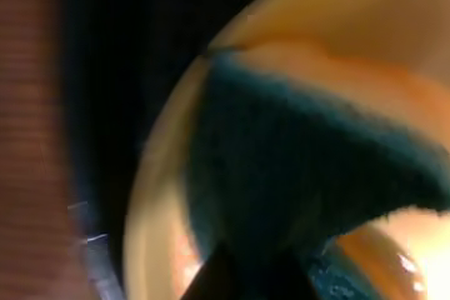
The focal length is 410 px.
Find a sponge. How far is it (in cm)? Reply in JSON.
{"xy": [331, 144], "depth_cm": 9.8}
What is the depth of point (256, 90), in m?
0.100
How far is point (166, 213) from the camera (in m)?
0.115
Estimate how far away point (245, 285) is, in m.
0.081
